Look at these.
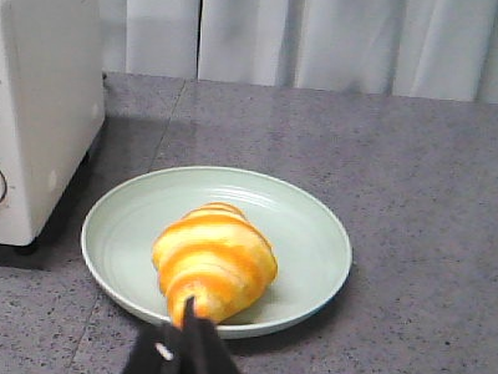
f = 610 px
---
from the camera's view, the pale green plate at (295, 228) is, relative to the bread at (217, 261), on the right.
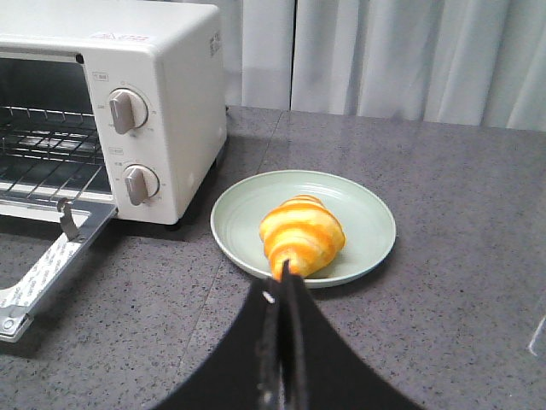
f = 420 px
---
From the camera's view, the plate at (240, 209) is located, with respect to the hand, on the left.
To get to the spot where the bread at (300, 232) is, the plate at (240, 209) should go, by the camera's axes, 6.2cm right, 1.7cm down and 10.8cm back.
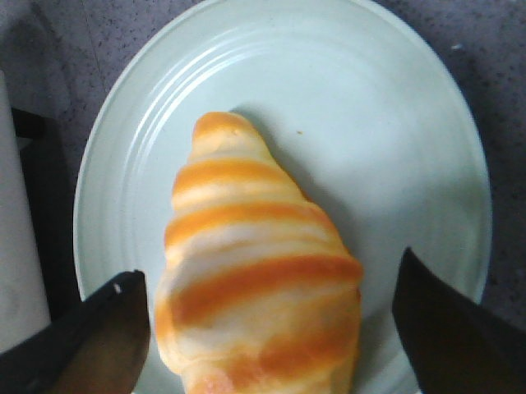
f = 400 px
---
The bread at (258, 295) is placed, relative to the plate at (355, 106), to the left in this shot.
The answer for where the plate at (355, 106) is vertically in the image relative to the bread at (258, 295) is up.
